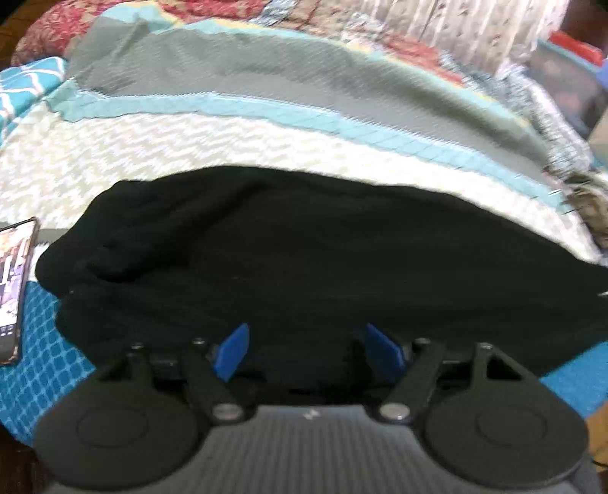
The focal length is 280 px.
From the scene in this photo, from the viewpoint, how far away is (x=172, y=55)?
0.427m

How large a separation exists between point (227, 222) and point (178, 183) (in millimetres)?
51

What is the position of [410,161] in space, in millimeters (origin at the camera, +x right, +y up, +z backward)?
(152, 152, -398)

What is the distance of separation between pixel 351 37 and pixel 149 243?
0.839m

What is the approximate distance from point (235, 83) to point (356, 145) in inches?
10.79

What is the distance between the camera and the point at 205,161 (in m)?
0.284

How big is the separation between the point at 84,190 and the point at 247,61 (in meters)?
0.428

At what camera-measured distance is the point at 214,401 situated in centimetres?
6.2

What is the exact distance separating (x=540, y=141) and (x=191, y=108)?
2.938 feet

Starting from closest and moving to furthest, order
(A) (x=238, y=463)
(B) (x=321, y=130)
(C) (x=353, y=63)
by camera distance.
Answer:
(A) (x=238, y=463) → (B) (x=321, y=130) → (C) (x=353, y=63)

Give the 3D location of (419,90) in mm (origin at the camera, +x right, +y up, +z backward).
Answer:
(238, 375, -508)

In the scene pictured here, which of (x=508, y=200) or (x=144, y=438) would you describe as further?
(x=508, y=200)

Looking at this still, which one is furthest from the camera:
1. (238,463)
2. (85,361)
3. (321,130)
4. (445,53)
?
(445,53)

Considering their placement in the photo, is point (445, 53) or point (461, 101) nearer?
point (461, 101)

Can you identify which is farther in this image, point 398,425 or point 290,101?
point 290,101

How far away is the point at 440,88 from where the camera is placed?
515mm

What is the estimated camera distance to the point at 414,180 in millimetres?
361

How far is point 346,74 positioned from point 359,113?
0.380 ft

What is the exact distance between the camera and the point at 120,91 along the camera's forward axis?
390 mm

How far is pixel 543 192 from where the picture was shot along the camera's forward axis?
0.490m

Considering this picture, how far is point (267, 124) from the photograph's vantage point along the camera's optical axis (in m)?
0.371

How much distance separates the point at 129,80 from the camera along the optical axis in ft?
1.300

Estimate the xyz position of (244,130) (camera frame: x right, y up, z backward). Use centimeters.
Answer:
(-9.1, 17.6, -34.6)
